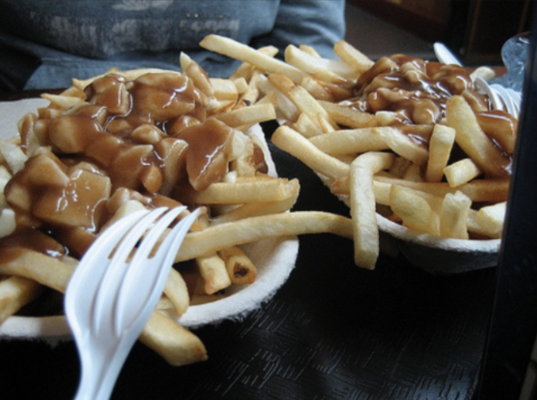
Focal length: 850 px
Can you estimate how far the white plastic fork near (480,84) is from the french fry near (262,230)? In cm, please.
19.6 cm or so.

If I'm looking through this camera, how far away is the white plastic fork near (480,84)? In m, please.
About 0.485 m from the camera.

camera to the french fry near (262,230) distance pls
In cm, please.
Approximately 35.4 cm.

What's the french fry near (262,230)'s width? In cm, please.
Looks like 0.9 cm.

